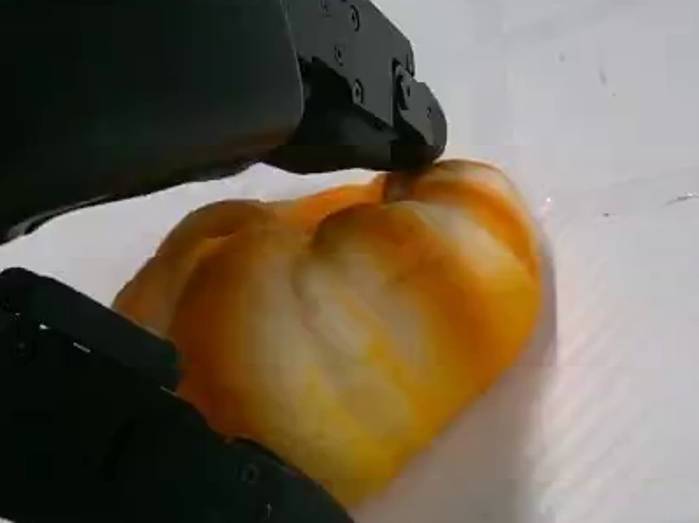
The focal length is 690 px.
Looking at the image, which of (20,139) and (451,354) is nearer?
(20,139)

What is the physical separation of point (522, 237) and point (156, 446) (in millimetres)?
96

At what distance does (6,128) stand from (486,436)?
0.120 m

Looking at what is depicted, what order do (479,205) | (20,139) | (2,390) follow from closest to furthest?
(20,139) < (2,390) < (479,205)

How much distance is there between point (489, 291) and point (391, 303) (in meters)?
0.022

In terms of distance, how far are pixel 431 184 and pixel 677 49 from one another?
0.114m

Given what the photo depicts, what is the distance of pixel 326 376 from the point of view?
13.0 centimetres

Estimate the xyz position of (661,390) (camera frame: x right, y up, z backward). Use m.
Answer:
(0.064, -0.027, -0.144)

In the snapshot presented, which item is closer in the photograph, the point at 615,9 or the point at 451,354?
the point at 451,354

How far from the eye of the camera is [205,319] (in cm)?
13.1

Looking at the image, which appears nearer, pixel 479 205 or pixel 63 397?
pixel 63 397

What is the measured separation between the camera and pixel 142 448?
95mm

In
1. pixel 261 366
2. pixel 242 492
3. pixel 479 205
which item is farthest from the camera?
pixel 479 205

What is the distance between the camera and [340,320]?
0.437 ft

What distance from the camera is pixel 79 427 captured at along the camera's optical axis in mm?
89

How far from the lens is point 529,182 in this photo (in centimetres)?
20.4

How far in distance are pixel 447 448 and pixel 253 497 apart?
60mm

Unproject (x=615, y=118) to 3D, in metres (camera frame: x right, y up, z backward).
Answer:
(0.078, 0.042, -0.209)

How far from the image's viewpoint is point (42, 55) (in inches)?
2.49

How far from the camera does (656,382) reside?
0.478 ft

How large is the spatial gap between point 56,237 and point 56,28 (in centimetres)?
24.8

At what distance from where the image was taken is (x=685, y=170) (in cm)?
18.4

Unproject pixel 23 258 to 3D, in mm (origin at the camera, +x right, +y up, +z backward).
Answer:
(-140, 2, -290)
